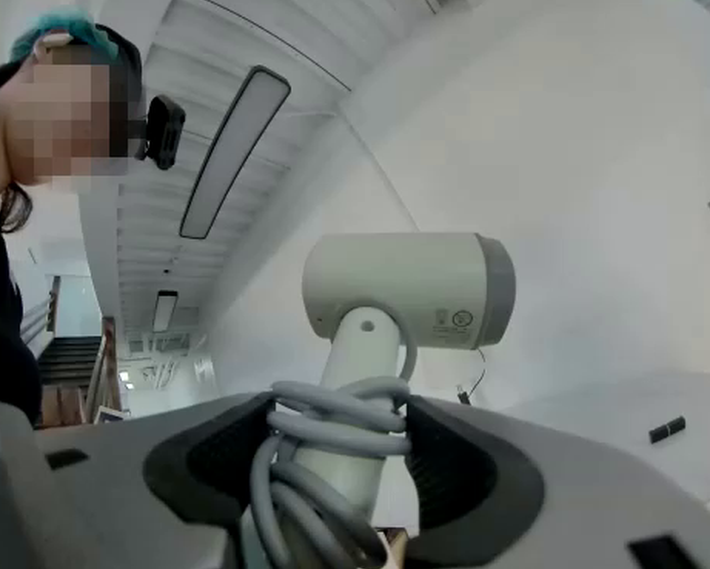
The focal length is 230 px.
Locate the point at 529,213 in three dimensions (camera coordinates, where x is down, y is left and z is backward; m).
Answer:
(-0.252, -0.624, -0.716)

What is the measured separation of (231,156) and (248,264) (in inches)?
48.92

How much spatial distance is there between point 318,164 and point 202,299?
9.710 ft

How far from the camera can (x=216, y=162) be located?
3.465 feet

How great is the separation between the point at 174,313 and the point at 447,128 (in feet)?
13.889

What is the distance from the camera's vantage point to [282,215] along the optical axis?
5.814 feet

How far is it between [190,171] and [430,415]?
202.6cm

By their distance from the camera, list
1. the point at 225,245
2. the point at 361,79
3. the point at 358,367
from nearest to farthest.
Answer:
the point at 358,367 → the point at 361,79 → the point at 225,245

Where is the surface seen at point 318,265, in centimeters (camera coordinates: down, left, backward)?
(-1.0, 1.9, -12.2)

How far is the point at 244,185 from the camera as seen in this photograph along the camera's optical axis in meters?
1.746

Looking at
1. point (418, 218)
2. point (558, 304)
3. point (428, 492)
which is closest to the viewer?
point (428, 492)

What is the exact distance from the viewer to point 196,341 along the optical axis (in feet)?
11.852

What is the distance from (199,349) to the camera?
346.8 cm

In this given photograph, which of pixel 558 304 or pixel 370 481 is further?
pixel 558 304

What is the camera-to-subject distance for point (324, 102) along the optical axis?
4.374 ft

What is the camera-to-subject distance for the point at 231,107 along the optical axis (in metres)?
0.841

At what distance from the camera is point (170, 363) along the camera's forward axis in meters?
4.157

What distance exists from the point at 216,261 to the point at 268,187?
126.7 cm

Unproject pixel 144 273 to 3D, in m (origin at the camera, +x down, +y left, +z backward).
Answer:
(-0.124, 2.460, -2.159)

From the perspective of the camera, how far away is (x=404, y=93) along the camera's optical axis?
3.458 ft

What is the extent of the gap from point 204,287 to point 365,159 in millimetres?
2877

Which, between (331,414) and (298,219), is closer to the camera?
(331,414)

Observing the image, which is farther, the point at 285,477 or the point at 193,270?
the point at 193,270
